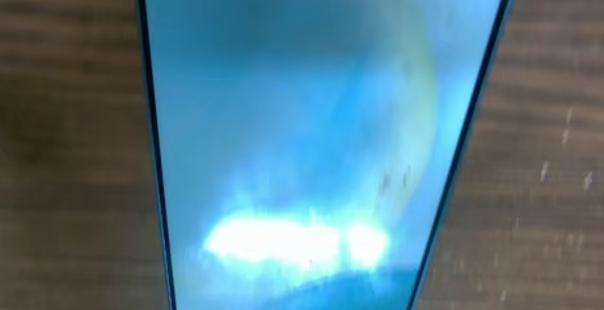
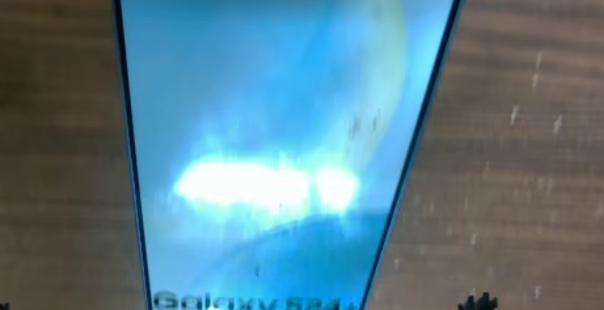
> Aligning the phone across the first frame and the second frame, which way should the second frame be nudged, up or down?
down
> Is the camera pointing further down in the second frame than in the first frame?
yes
